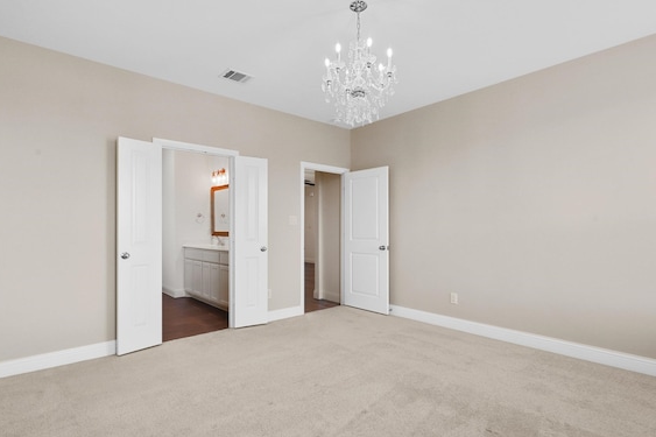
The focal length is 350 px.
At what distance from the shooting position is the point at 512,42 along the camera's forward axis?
10.4ft

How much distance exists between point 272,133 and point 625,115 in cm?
379

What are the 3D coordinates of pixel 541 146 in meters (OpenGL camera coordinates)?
(2.21, 0.75, -3.70)

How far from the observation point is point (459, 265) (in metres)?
4.35

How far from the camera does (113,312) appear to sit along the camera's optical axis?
11.2 feet

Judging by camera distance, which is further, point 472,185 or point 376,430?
point 472,185

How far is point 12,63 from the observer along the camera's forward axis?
9.74ft

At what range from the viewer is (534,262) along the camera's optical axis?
3.73 metres

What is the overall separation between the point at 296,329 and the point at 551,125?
3572mm

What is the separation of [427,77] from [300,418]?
348 centimetres

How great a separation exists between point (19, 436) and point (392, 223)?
435 cm

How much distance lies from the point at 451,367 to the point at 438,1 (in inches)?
116

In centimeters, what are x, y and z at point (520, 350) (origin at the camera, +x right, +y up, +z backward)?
(194, -133, -359)

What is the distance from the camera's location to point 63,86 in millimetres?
3207

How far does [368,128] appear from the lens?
551 cm

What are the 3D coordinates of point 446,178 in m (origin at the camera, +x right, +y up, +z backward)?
(1.52, 0.50, -4.52)

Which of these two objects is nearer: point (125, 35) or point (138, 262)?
point (125, 35)

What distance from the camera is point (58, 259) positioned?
3122 mm

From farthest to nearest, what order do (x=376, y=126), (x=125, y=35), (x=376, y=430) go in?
(x=376, y=126) > (x=125, y=35) > (x=376, y=430)

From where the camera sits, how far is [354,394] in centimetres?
259

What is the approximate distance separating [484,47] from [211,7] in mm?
2370

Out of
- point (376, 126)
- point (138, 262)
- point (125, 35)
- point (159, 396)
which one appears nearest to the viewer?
point (159, 396)

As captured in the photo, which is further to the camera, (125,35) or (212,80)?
(212,80)
